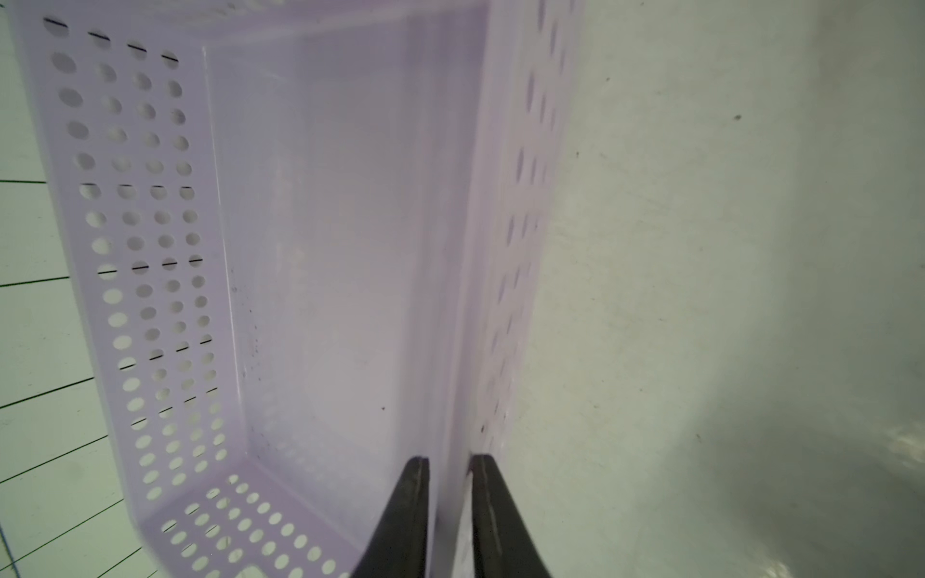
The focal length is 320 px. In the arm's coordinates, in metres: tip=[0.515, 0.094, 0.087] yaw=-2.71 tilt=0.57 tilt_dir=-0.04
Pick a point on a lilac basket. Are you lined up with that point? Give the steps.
Lilac basket: at (300, 159)
Spot straight below the gripper: (452, 473)
Gap right in the image ≈ -0.132 m
Gap up in the image ≈ 0.097 m
Image right, in the arm's axes = (cos(yaw), sin(yaw)) = (cos(-2.71), sin(-2.71)) = (-0.908, -0.418)
Image up, in the arm's axes = (-sin(yaw), cos(yaw)) = (0.418, -0.908)
Move = gap right × image right + gap up × image up = -0.132 × (-0.908, -0.418) + 0.097 × (0.418, -0.908) = (0.160, -0.033) m
Goal = tip + move = (0.515, 0.094) + (0.160, -0.033) = (0.675, 0.061) m
Length of the move = √(0.160² + (-0.033)²) = 0.163 m
Lined up (within 0.02 m)? 0.163 ≥ 0.02, so no
